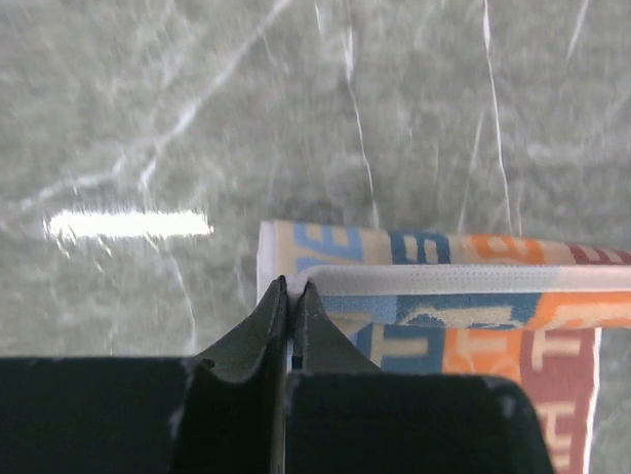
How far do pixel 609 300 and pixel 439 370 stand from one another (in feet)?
0.576

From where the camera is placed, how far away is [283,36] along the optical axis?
24.5 cm

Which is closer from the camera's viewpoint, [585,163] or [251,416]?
[251,416]

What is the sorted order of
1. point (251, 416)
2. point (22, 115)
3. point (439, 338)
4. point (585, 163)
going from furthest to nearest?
point (585, 163) > point (439, 338) > point (22, 115) > point (251, 416)

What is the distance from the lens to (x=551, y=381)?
0.292 metres

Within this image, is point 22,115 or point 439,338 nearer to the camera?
point 22,115

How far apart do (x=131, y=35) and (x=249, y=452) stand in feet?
0.793

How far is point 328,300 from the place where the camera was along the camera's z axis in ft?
0.498

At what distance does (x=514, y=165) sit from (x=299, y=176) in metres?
0.153

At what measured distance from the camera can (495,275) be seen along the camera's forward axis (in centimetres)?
15.3

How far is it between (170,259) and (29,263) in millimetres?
76

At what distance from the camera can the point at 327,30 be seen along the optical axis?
0.250 meters

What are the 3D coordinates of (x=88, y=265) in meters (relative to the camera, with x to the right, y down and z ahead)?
(-0.130, 0.016, 0.228)

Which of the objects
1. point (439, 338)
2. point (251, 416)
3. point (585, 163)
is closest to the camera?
point (251, 416)

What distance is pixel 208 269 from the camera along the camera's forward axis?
0.793ft

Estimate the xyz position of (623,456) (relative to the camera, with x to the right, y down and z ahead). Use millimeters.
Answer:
(243, 173, 313)

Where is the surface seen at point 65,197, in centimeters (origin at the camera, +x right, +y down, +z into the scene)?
(-14.1, -2.2, 22.4)

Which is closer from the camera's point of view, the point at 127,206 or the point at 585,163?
the point at 127,206

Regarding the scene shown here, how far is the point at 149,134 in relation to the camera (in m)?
0.232

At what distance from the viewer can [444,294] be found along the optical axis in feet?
0.520

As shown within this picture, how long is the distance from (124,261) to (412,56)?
0.220 m

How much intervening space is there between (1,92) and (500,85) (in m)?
0.304

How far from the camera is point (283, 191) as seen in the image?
24.9 centimetres
